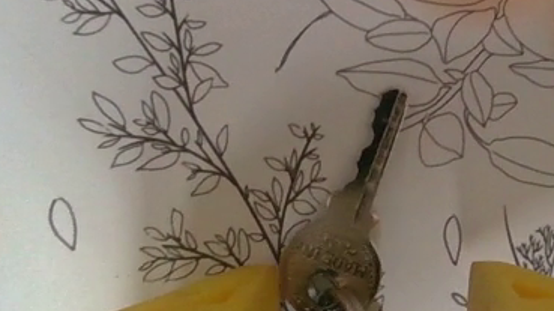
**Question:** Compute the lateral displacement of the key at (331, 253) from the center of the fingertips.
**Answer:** Left 0.7 cm.

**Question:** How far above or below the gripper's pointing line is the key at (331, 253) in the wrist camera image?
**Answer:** Up 0.4 cm.

